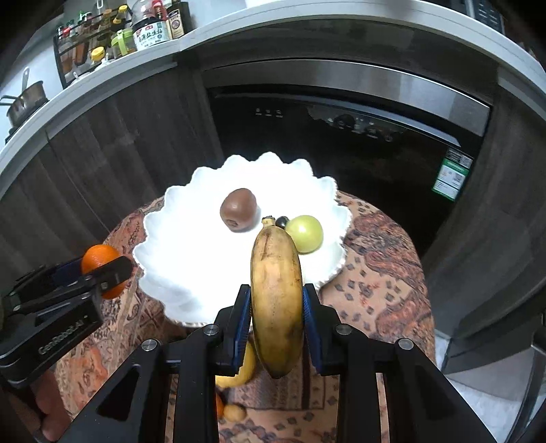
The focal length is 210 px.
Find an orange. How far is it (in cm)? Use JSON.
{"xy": [100, 259], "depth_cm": 12.3}
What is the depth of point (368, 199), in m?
0.391
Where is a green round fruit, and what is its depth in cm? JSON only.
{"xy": [305, 233], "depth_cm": 24.9}
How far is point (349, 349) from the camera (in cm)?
6.1
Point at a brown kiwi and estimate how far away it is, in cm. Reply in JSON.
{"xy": [238, 210], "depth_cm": 28.4}
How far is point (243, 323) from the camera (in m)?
0.084
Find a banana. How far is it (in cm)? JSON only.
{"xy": [276, 296], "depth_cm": 10.3}
